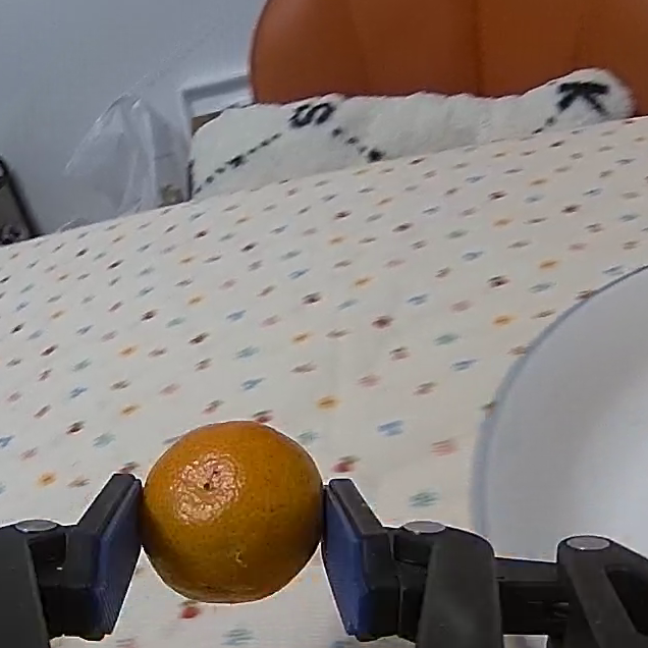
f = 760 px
Sorting the image centre and the white plate @ (647, 422) by x descending, which comes first, the centre or the object?
Answer: the object
Imagine arms parked at each side of the frame. Which arm, left or right, would need to stretch less to reach the white plate @ (647, 422)?
Answer: right
